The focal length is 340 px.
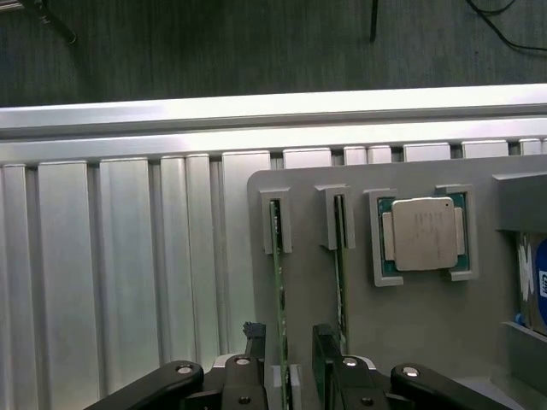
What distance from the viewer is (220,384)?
0.093 m

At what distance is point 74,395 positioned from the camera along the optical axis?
0.704 feet

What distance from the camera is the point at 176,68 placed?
1.055 meters

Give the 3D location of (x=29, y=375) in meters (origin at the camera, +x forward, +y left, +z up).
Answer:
(0.214, 0.157, -0.107)

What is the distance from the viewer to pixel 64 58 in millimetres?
1044

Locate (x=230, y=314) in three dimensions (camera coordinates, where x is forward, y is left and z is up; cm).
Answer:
(21.7, 2.7, -6.8)

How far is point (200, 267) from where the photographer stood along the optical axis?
0.714 ft

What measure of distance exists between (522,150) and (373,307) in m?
0.146

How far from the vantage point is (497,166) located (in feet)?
0.714

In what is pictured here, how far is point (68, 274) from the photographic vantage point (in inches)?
8.45

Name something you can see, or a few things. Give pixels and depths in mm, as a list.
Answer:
- grey holder (409, 333): 213 mm
- ram (275, 272): 192 mm
- slatted tabletop (111, 281): 216 mm
- hard drive (537, 286): 196 mm
- processor (423, 233): 200 mm

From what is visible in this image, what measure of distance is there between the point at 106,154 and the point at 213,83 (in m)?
0.920

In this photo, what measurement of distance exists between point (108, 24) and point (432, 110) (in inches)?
45.65

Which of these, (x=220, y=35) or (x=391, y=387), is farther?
(x=220, y=35)

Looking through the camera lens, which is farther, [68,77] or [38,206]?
[68,77]

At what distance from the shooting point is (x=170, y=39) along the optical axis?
3.466ft

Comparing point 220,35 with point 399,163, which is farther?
point 220,35

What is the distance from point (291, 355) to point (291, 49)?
1051 mm
